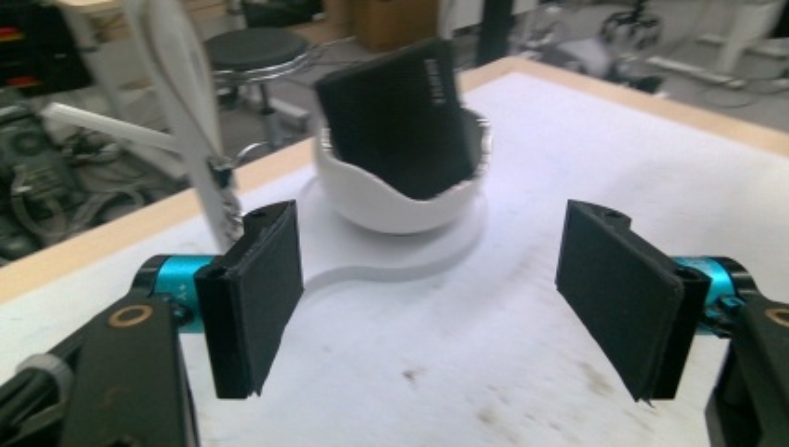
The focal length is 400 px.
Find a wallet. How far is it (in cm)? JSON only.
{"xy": [397, 112], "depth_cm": 28.8}
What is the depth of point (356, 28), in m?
2.436
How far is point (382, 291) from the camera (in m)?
0.300
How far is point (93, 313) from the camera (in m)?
0.285
